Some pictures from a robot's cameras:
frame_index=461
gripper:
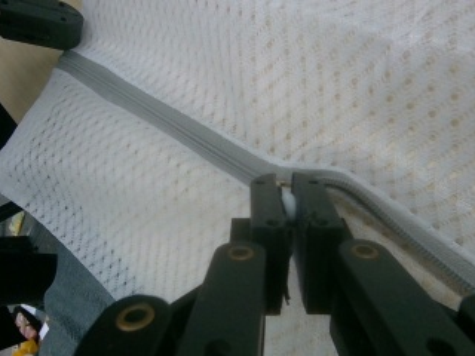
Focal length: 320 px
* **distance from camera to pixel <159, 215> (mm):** 174
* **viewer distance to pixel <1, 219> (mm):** 1187
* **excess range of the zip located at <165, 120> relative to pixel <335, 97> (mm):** 43
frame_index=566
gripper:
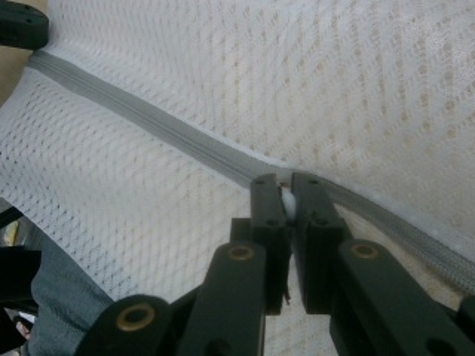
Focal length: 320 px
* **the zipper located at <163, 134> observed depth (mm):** 181
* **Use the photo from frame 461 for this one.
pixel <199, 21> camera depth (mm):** 167
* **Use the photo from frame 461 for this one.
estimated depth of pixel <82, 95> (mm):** 203
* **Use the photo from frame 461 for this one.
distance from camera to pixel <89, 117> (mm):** 198
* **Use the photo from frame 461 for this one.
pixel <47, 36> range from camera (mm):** 191
